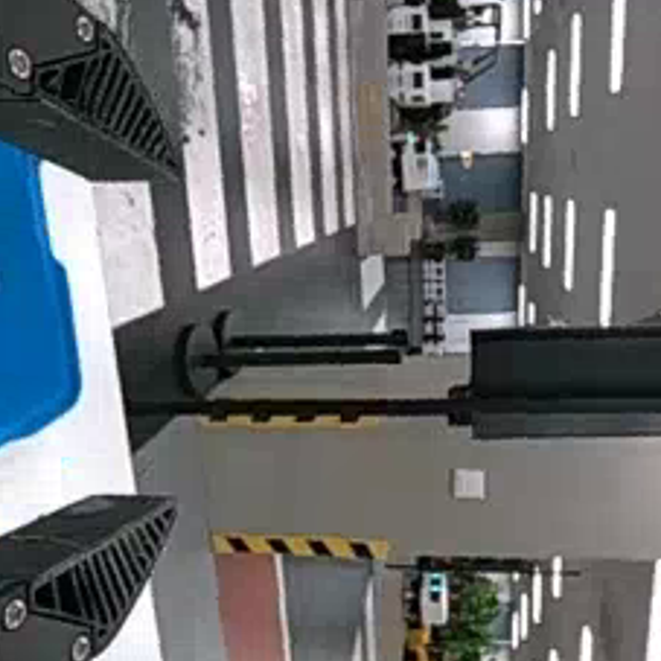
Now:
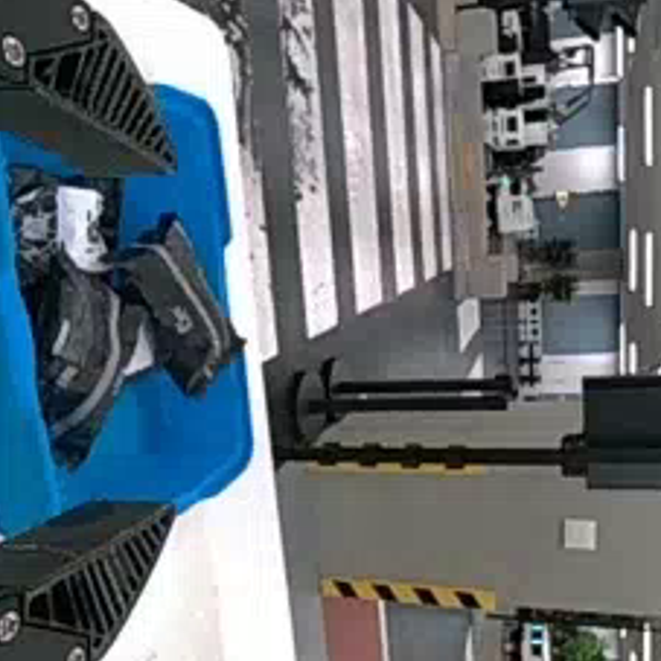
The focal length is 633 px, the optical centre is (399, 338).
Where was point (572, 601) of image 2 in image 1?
[464, 547]
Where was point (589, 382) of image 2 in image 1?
[477, 335]
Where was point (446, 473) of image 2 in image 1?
[340, 426]
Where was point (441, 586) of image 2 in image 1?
[333, 537]
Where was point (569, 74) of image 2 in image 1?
[476, 32]
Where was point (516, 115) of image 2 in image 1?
[422, 70]
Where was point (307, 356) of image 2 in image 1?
[197, 309]
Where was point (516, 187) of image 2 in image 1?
[421, 145]
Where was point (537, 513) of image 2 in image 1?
[428, 464]
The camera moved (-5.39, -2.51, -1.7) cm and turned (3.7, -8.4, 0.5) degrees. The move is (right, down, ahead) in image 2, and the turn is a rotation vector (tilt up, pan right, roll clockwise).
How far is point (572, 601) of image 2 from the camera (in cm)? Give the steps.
Match in image 1: (464, 547)
Lens distortion: small
Without the rotation = (464, 547) rotated by (-3.7, 8.4, -0.5) degrees = (565, 599)
Parallax in x = 565 - 572 = -7 px, too small to triangulate
Estimated depth ~ 262.4 cm
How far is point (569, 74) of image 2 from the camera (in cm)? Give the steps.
Match in image 1: (476, 32)
Lens distortion: small
Without the rotation = (476, 32) rotated by (-3.7, 8.4, -0.5) degrees = (566, 72)
Parallax in x = 566 - 569 = -3 px, too small to triangulate
Estimated depth ~ 1013.6 cm
